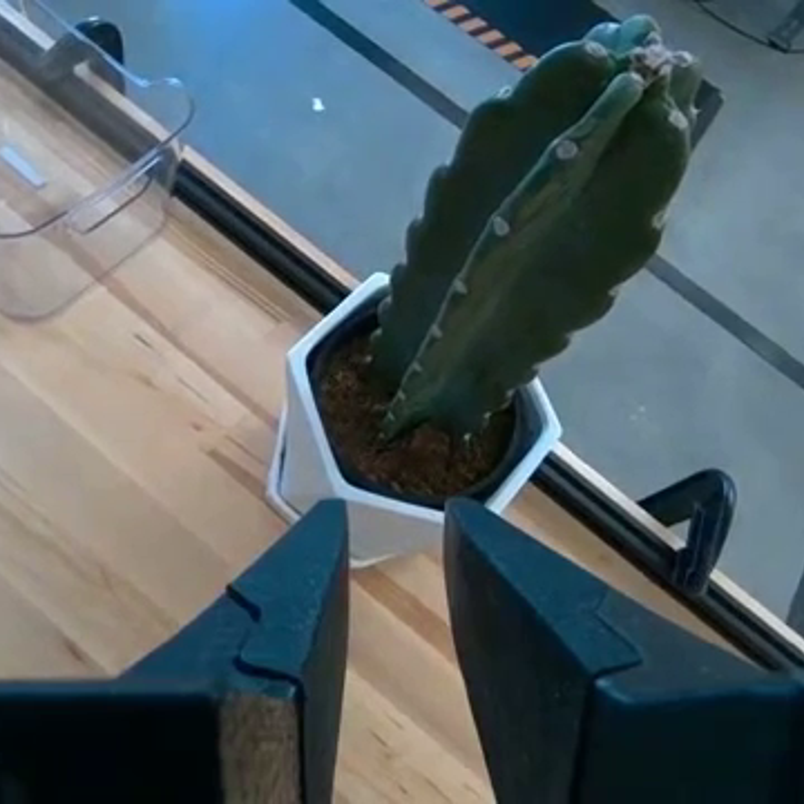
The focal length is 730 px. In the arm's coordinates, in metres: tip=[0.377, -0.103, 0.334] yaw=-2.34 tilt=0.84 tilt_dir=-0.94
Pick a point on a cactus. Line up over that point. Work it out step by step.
Cactus: at (537, 231)
Where the gripper would land: (235, 705)
Error right in the picture ≈ 0.058 m
Error up in the picture ≈ 0.108 m
Picture right, in the arm's axes = (cos(yaw), sin(yaw)) = (cos(-2.34), sin(-2.34)) = (-0.696, -0.718)
Picture up, in the arm's axes = (-sin(yaw), cos(yaw)) = (0.718, -0.696)
Move = error right × picture right + error up × picture up = 0.058 × (-0.696, -0.718) + 0.108 × (0.718, -0.696) = (0.037, -0.117) m
New position = tip + move = (0.377, -0.103) + (0.037, -0.117) = (0.414, -0.220) m
Distance to move = √(0.037² + (-0.117)²) = 0.123 m
Lined up before moving (within 0.02 m)? 0.123 ≥ 0.02, so no
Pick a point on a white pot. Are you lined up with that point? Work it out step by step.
White pot: at (394, 525)
Where the gripper would land: (235, 705)
Error right in the picture ≈ 0.064 m
Error up in the picture ≈ 0.075 m
Picture right, in the arm's axes = (cos(yaw), sin(yaw)) = (cos(-2.34), sin(-2.34)) = (-0.696, -0.718)
Picture up, in the arm's axes = (-sin(yaw), cos(yaw)) = (0.718, -0.696)
Move = error right × picture right + error up × picture up = 0.064 × (-0.696, -0.718) + 0.075 × (0.718, -0.696) = (0.009, -0.098) m
New position = tip + move = (0.377, -0.103) + (0.009, -0.098) = (0.386, -0.201) m
Distance to move = √(0.009² + (-0.098)²) = 0.098 m
Lined up (within 0.02 m)? 0.098 ≥ 0.02, so no
